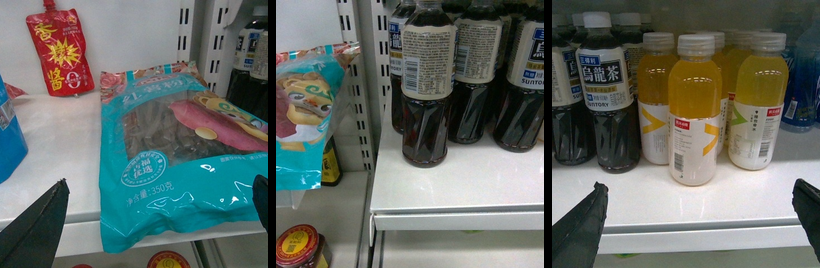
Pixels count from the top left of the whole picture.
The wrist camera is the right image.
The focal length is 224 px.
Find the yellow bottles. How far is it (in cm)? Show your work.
Position in the image: (695, 112)
Endpoints: (695, 34), (695, 185)
Size in the image = 185 - 34 = 151 px
Real size ≈ 18.1 cm
Distance from the camera = focal length * real size / size in the image = 224 * 18.1 / 151 = 26.9 cm
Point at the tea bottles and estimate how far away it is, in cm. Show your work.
Position in the image: (609, 112)
Endpoints: (592, 11), (625, 171)
Size in the image = sqrt((625 - 592)^2 + (171 - 11)^2) = 163 px
Real size ≈ 20.2 cm
Distance from the camera = focal length * real size / size in the image = 224 * 20.2 / 163 = 27.8 cm
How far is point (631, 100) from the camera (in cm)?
29.3
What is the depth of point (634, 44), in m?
0.31
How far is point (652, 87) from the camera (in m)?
0.28
